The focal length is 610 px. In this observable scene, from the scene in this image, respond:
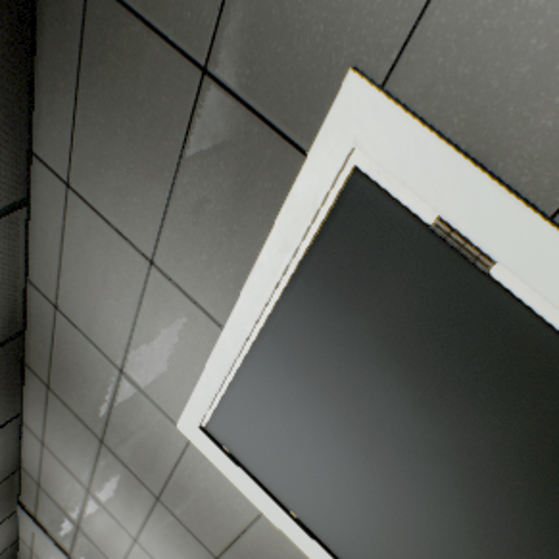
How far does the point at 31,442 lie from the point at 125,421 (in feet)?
5.25

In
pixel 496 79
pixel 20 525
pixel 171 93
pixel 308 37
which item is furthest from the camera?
pixel 20 525

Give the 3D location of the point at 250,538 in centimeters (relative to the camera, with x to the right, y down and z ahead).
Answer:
(-15, 132, 295)

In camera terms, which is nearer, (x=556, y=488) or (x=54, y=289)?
(x=556, y=488)

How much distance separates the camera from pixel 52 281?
117 inches

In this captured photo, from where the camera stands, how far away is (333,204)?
5.78 ft

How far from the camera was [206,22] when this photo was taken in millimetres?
1776

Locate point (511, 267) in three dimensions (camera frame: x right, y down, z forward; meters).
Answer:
(0.54, -0.01, 1.52)

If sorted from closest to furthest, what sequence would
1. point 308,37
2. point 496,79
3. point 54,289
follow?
point 496,79 < point 308,37 < point 54,289

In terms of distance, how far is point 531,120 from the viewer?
1397mm

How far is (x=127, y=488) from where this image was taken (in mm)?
3625

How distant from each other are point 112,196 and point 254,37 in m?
0.93

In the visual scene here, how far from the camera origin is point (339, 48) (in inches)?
62.3

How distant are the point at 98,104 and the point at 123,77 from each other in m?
0.18

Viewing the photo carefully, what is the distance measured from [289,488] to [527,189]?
5.21 feet

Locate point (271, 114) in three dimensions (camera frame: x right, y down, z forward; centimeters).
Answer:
(-3, -43, 178)

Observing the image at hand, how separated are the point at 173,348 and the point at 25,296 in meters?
1.12

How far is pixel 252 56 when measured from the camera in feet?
5.69

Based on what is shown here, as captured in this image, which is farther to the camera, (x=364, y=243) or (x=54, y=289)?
(x=54, y=289)

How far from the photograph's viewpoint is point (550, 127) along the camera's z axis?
4.53 ft

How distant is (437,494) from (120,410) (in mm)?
1811

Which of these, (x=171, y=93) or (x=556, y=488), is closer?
(x=556, y=488)

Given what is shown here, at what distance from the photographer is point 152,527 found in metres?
3.67
